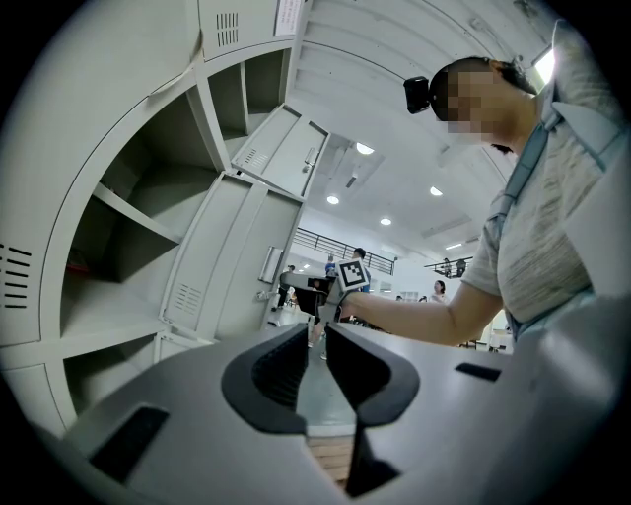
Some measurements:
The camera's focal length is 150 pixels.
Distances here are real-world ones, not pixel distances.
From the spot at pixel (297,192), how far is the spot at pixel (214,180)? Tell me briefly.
Straight line: 9.7 in.
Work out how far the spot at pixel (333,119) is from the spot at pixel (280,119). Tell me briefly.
Best guess: 40.9 in.
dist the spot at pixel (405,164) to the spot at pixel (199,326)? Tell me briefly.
Roughly 77.8 in in a straight line.
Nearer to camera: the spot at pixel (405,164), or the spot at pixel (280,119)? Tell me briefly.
The spot at pixel (280,119), by the look of it.
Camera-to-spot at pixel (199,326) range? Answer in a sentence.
It's 10.7 in away.
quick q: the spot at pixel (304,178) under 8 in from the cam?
No
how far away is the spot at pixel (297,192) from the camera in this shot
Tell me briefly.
Roughly 18.0 in from the viewpoint.
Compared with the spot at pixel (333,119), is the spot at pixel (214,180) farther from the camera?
No
